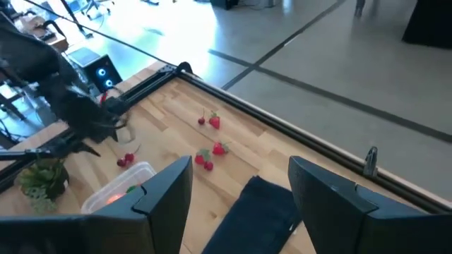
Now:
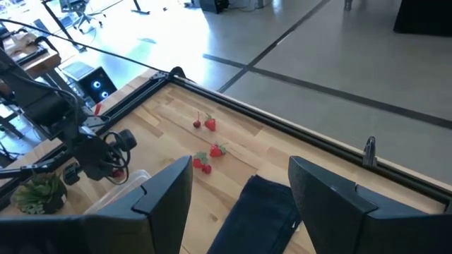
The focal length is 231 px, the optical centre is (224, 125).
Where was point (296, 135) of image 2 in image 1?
[300, 140]
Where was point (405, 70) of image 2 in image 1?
[410, 81]
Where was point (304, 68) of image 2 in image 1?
[310, 71]
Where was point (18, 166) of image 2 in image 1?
[21, 149]
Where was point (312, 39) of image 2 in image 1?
[320, 42]
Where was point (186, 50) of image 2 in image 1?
[192, 44]
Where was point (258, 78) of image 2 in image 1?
[263, 78]
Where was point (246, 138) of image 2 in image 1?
[250, 139]
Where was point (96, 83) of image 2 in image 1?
[101, 71]
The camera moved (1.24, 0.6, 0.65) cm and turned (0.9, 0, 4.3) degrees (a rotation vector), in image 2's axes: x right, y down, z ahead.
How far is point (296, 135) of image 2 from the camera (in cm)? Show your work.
Match in image 1: (300, 140)
Lens distortion: small
Corrected for the turn = (300, 140) rotated by (-0.9, 0, -4.3) degrees = (301, 138)
Disparity in x = 301 − 296 = 5 px, too small to triangulate
Depth by eye ≈ 58.0 cm
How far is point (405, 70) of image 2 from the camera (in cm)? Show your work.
Match in image 1: (410, 81)
Lens distortion: small
Corrected for the turn = (410, 81) rotated by (-0.9, 0, -4.3) degrees = (406, 71)
Disparity in x = 406 − 405 = 1 px, too small to triangulate
Depth by eye ≈ 187.4 cm
